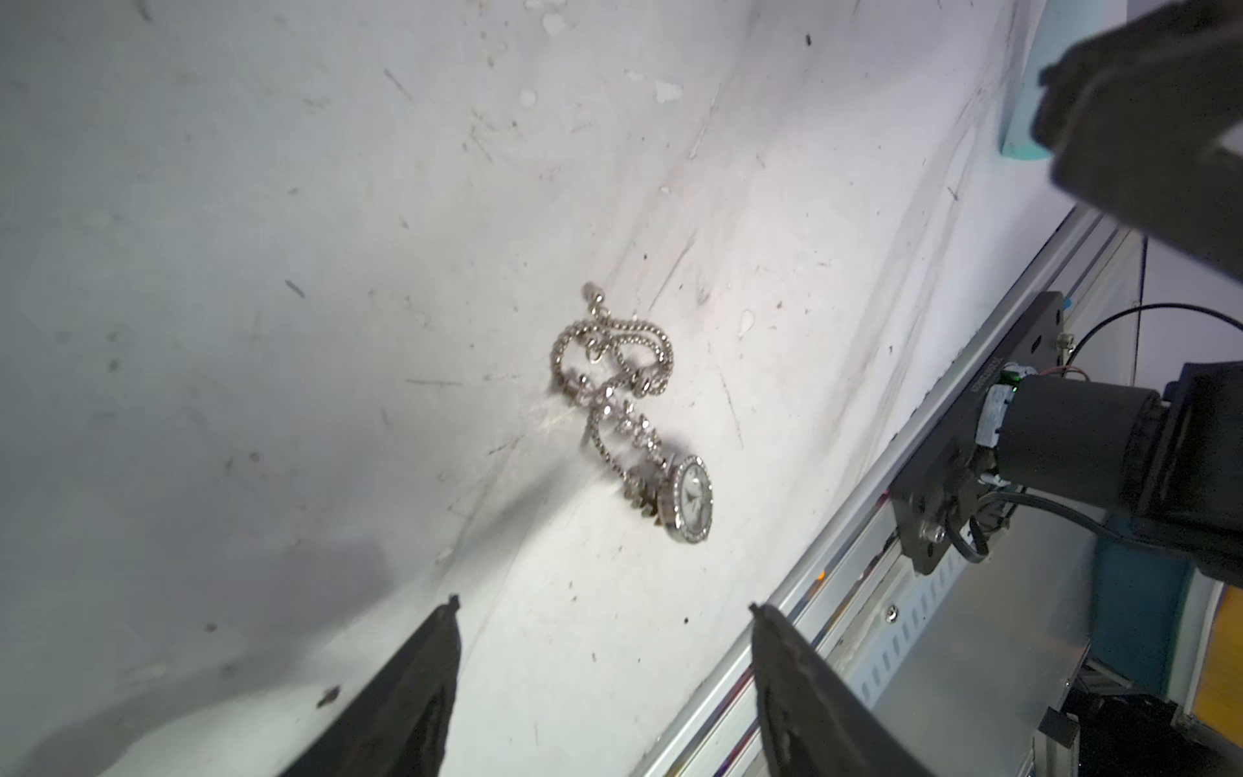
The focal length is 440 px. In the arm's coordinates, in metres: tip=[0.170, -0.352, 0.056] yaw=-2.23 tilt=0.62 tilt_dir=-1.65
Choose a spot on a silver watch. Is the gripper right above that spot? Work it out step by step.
Silver watch: at (632, 419)
Where the gripper would land: (544, 549)
Gap right in the picture: about 0.030 m
Gap up in the picture: about 0.033 m
Picture right, in the arm's axes = (cos(yaw), sin(yaw)) = (cos(-2.23), sin(-2.23)) = (-0.612, -0.790)
Picture up, in the arm's axes = (-sin(yaw), cos(yaw)) = (0.790, -0.612)
Move = gap right * picture right + gap up * picture up = 0.030 * (-0.612, -0.790) + 0.033 * (0.790, -0.612) = (0.008, -0.044) m
New position = tip + move = (0.170, -0.352) + (0.008, -0.044) = (0.178, -0.396) m
Length of the move = sqrt(0.008^2 + (-0.044)^2) = 0.045 m
Lined up (within 0.02 m)? 0.045 >= 0.02, so no
